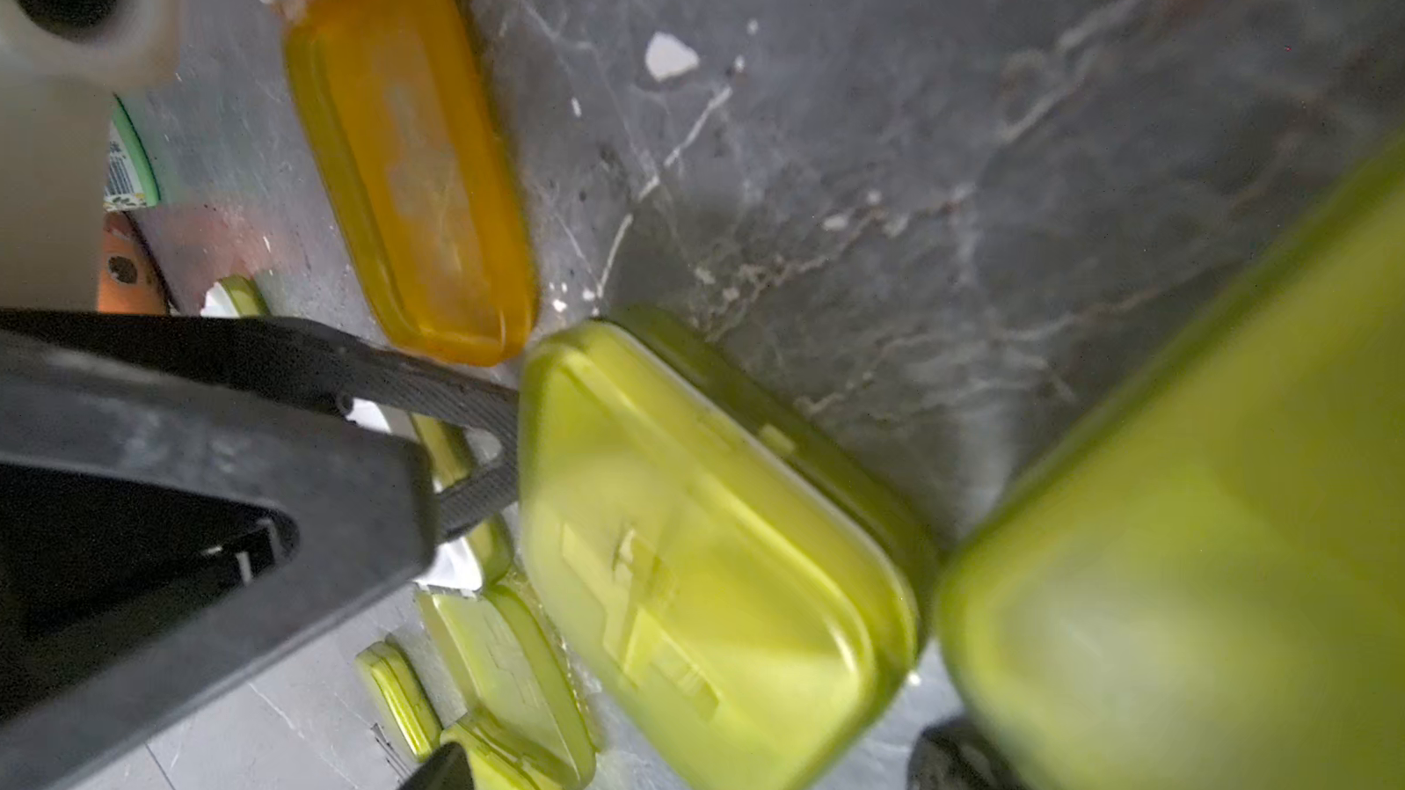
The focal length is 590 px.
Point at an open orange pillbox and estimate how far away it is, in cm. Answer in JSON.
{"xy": [412, 158], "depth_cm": 13.2}
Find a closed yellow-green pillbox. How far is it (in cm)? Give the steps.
Pixel: (715, 561)
Edges: (525, 363), (874, 722)
Apparent size = sqrt((874 - 525)^2 + (722 - 363)^2) = 501 px
Physical size: about 7.3 cm
Distance from the camera = focal length * physical size / apparent size = 590 * 7.3 / 501 = 8.6 cm
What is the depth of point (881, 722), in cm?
10.0
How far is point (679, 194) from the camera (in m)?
0.091
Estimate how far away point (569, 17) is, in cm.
9.3
